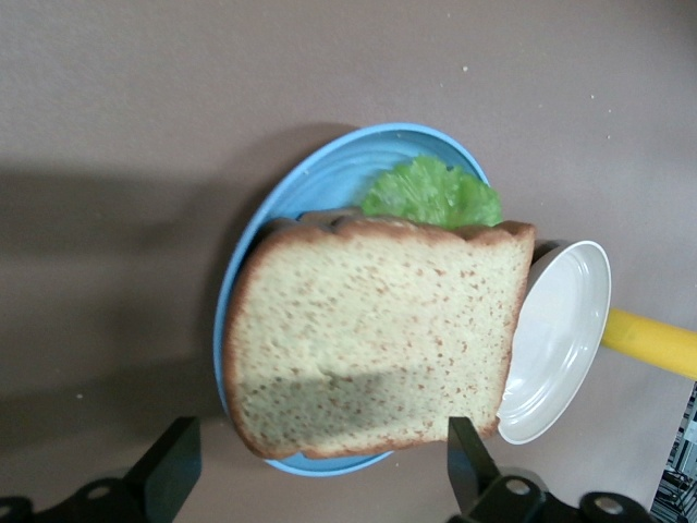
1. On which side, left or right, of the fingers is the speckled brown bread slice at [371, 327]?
right
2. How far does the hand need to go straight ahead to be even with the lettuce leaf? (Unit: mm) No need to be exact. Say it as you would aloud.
sixty-nine millimetres
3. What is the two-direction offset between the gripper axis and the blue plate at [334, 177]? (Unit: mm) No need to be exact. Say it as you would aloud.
two millimetres right, one hundred two millimetres up
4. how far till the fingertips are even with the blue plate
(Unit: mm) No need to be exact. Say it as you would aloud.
fifty-three millimetres
